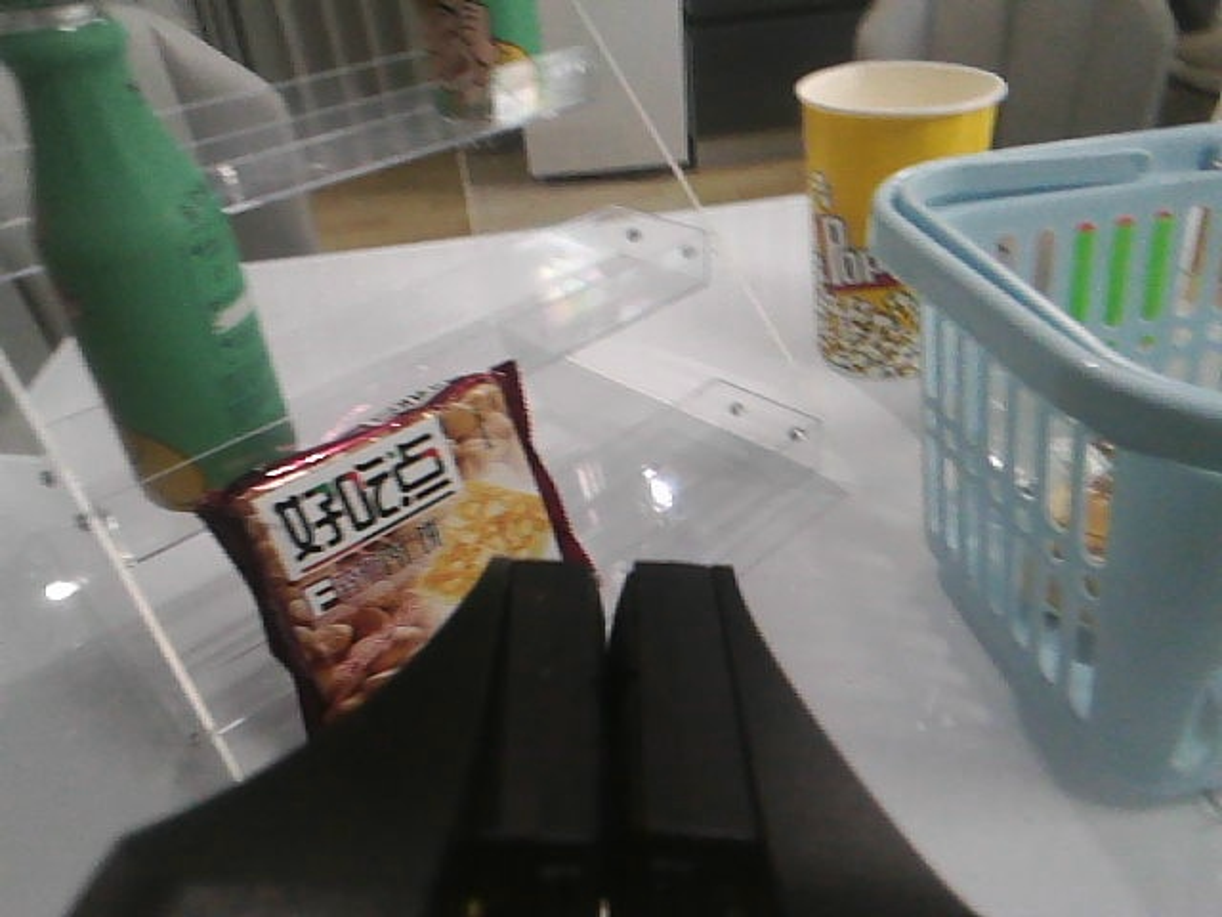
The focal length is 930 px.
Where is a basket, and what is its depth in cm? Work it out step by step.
Pixel: (1062, 262)
Edge pixels: (1046, 146), (1046, 759)
Apparent size = 759 − 146 = 613 px
Real size ≈ 26.0 cm
Depth = focal length × real size ÷ apparent size = 930 × 26.0 ÷ 613 = 39.4 cm
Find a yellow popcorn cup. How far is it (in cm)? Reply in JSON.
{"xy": [875, 115], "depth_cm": 53.0}
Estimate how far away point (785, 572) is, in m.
0.473
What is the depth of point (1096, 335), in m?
0.451
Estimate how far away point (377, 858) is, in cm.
6.4
